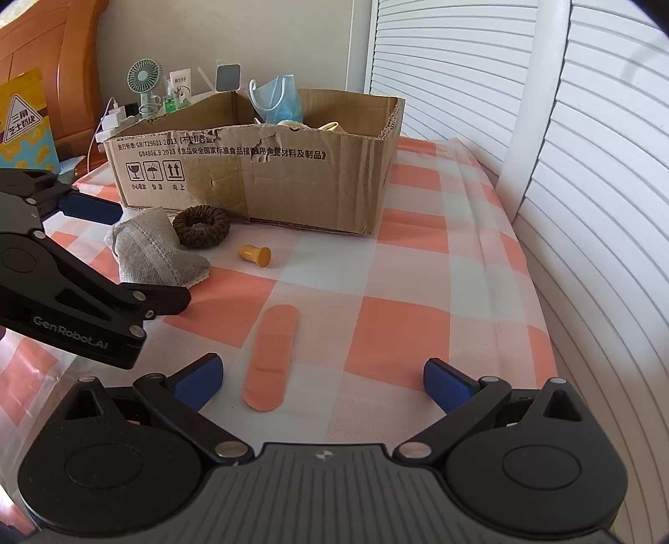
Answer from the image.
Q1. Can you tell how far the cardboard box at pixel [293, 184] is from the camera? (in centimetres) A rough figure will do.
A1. approximately 20 cm

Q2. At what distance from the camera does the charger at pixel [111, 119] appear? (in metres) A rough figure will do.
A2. approximately 0.61 m

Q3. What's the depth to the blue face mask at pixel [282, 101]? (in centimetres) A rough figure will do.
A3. approximately 33 cm

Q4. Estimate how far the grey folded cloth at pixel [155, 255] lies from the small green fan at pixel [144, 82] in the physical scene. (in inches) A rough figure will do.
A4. approximately 31 in

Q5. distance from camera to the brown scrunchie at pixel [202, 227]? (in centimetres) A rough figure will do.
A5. approximately 22 cm

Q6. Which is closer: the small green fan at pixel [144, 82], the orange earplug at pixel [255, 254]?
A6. the orange earplug

